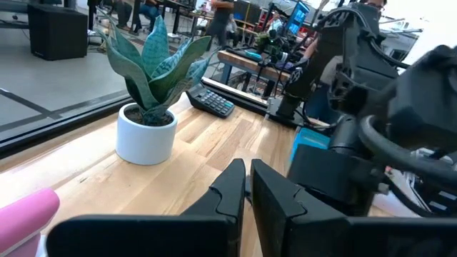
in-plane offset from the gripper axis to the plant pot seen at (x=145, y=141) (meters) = left by 0.148 / down by 0.089
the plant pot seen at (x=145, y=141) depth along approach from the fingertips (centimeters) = 24.8
